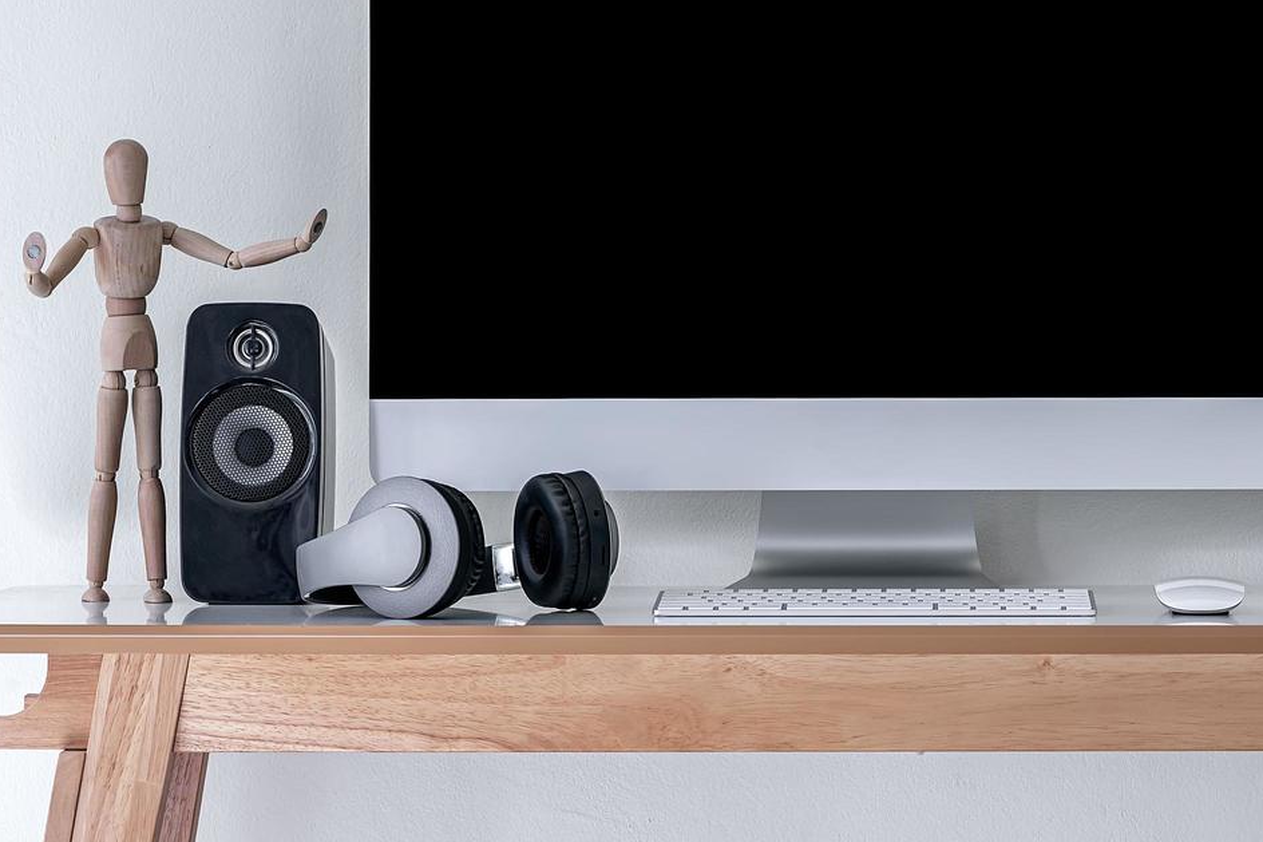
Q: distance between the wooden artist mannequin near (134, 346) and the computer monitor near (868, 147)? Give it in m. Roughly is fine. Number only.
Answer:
0.5
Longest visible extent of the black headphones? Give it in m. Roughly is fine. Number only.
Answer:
0.2
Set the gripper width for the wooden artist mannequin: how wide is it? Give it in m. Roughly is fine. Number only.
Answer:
0.2
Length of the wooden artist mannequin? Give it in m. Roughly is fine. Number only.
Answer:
0.3
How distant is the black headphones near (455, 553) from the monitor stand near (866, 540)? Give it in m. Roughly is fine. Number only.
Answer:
0.3
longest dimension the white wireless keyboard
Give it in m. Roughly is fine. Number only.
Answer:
0.3
